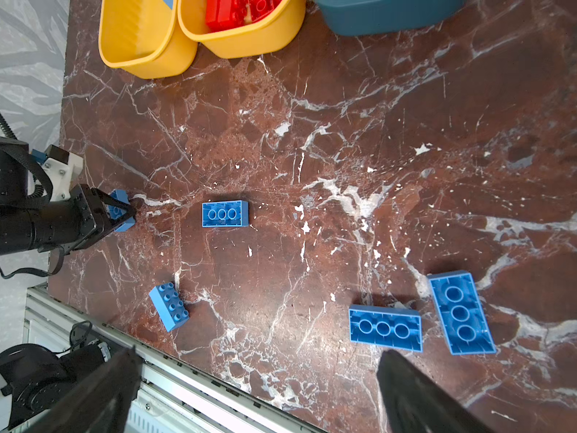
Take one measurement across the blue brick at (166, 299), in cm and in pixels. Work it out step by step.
Actual size ~ 6.4 cm
Edges: (159, 285), (179, 326)
Apparent size = sqrt((179 - 159)**2 + (326 - 285)**2) = 46 px
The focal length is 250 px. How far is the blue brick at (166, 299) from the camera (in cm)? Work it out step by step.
Depth = focal length * actual size / apparent size = 250 * 6.4 / 46 = 34.8 cm
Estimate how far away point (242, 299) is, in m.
0.341
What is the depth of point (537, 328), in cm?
21.2
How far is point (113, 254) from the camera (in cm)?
46.7
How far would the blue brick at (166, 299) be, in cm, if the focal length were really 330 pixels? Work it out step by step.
Depth = focal length * actual size / apparent size = 330 * 6.4 / 46 = 45.9 cm
